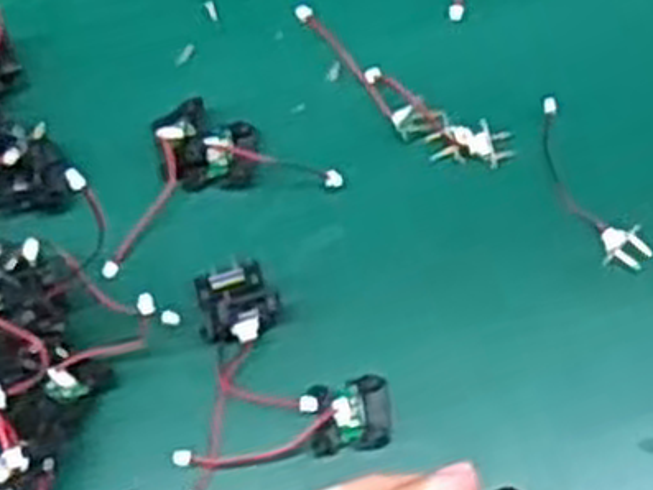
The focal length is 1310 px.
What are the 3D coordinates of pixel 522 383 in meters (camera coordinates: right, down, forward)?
(0.061, 0.043, 0.405)

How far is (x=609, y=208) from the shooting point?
1.378 ft

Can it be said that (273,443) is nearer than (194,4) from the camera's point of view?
Yes

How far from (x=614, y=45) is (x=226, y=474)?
19.0 centimetres

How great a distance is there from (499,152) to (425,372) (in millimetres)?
77

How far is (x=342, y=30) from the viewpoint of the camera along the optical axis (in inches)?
17.49

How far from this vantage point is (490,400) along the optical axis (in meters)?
0.404

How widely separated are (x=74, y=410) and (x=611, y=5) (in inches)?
8.70

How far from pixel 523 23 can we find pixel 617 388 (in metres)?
0.127

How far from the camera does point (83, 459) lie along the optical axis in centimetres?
40.0

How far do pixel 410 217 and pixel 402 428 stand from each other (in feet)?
0.220

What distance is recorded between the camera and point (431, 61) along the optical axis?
1.438 ft

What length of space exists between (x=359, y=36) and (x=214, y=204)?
77 millimetres

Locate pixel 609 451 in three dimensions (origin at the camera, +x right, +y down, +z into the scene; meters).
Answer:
(0.086, 0.063, 0.398)

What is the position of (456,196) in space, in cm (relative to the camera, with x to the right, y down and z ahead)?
(4.2, -1.6, 42.1)

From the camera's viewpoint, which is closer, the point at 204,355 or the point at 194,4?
the point at 204,355

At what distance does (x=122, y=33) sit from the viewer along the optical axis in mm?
450

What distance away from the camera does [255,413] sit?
0.401 m

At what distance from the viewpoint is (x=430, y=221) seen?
41.9 cm

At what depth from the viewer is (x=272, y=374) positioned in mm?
404
